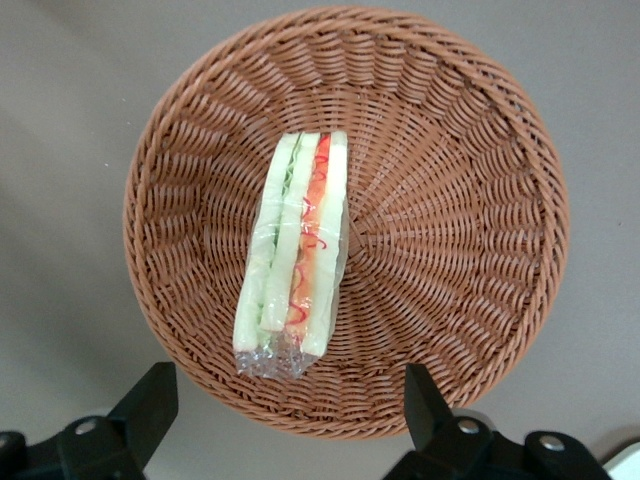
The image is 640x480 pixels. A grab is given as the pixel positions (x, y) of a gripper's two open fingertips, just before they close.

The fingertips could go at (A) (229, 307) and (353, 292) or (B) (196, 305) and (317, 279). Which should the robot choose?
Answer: A

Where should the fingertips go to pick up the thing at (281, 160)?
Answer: [[219, 264], [366, 279]]

